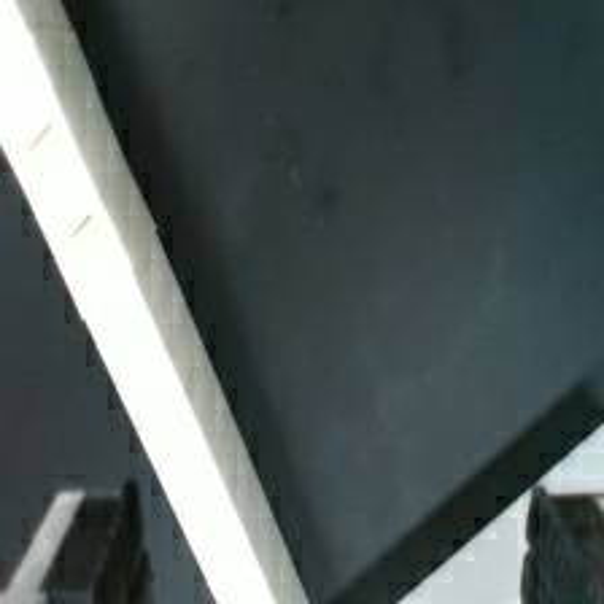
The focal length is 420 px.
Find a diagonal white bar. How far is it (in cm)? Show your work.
Pixel: (149, 324)
Opposite edges: (89, 328), (178, 291)
Size in the image = √((178 - 89)² + (328 - 291)²) = 96 px
Real size ≈ 3.5 cm
Distance from the camera = focal length × real size / size in the image = 420 × 3.5 / 96 = 15.3 cm
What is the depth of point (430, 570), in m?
0.215
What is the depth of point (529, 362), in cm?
19.6
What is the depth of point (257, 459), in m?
0.200
